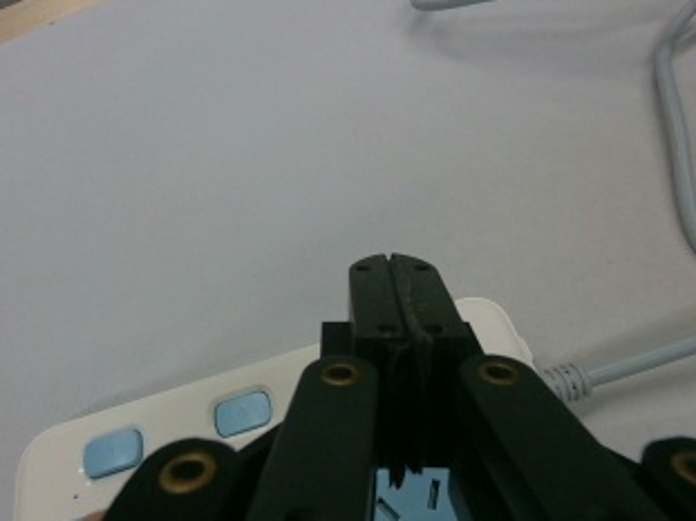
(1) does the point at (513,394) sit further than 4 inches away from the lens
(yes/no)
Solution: no
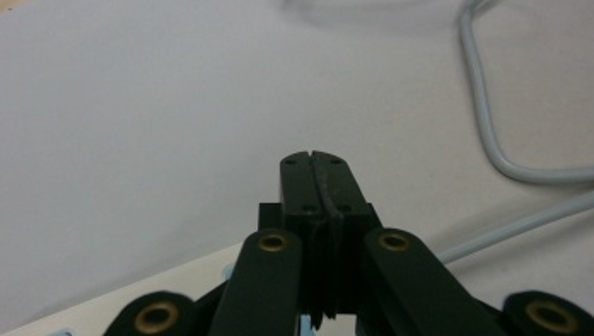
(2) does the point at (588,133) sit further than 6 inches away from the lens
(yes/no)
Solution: yes
